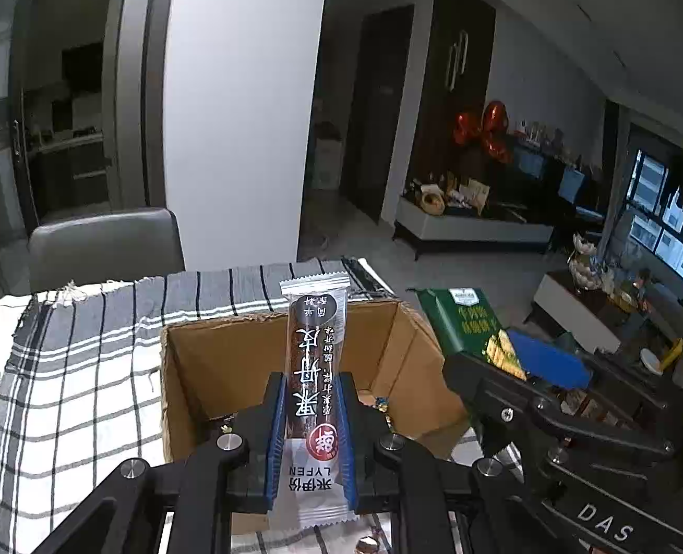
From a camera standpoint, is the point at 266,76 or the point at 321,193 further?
the point at 321,193

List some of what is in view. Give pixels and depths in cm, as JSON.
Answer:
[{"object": "open cardboard box", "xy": [194, 364], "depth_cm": 26.4}, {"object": "long brown snack bar", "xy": [314, 364], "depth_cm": 12.7}, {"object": "checked cloth", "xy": [74, 364], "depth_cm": 33.2}]

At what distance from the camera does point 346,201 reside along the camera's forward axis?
3379mm

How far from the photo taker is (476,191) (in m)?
2.456

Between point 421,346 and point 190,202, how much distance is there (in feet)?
3.977

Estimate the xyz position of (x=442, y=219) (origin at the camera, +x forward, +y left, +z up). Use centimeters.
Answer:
(228.8, -75.3, 43.1)

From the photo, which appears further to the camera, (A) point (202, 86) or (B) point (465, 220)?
(B) point (465, 220)

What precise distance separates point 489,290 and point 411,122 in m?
1.430

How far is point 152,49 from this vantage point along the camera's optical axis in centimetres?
80.7

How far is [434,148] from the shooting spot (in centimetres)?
236.8

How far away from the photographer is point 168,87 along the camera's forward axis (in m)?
0.921

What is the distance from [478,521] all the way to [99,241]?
707 mm

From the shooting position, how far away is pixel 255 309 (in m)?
0.517

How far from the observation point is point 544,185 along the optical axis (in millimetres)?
2976

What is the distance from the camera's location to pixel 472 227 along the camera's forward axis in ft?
8.099

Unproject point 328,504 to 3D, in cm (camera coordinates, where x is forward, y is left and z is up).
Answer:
(10.4, 0.3, -8.9)

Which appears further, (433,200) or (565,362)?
(433,200)

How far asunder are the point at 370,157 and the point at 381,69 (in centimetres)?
90.5
